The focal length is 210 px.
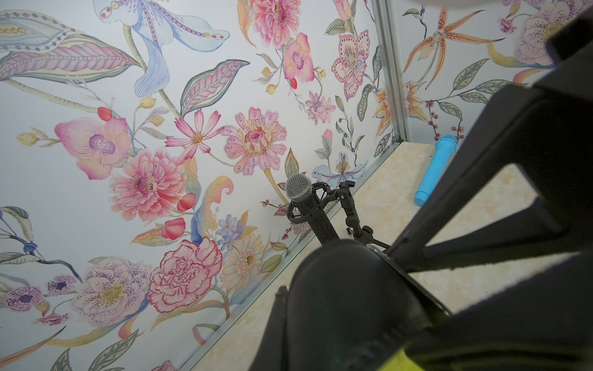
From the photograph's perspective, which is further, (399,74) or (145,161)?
(399,74)

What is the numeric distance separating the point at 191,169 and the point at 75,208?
0.559 feet

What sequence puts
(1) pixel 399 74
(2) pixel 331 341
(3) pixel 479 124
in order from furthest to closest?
(1) pixel 399 74 > (3) pixel 479 124 > (2) pixel 331 341

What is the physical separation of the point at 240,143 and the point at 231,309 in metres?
0.375

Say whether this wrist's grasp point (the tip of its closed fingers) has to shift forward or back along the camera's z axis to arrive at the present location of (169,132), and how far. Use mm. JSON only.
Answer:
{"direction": "forward", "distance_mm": 271}

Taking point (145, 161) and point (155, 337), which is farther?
point (155, 337)

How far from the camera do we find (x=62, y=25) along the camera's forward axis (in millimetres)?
276

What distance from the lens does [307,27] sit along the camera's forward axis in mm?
477

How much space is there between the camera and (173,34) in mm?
344

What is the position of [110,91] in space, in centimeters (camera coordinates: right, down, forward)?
(-27.7, -12.7, 31.4)

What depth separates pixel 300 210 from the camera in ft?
1.249

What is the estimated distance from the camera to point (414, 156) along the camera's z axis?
2.093ft

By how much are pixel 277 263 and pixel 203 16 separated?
0.529 metres

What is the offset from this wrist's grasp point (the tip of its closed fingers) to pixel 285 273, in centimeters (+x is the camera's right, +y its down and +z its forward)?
(-2.0, 16.5, 42.3)

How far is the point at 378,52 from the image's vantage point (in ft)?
2.056

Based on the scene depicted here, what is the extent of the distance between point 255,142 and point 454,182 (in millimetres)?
417

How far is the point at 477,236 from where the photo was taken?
3.72 inches

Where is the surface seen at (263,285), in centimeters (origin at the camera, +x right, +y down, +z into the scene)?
(-7.4, 24.4, 52.0)

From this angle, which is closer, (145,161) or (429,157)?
(145,161)

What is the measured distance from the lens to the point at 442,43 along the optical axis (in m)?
0.533

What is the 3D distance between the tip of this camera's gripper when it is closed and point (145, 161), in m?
0.372

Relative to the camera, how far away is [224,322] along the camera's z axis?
49.2 cm

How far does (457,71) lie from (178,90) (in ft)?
2.186

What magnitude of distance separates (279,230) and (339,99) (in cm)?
37.4

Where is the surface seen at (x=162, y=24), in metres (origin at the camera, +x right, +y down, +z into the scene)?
(-0.211, -0.234, 0.333)

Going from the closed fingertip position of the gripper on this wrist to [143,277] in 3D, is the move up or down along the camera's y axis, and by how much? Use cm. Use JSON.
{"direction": "down", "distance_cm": 11.7}

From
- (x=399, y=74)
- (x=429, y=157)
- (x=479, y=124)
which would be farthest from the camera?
(x=399, y=74)
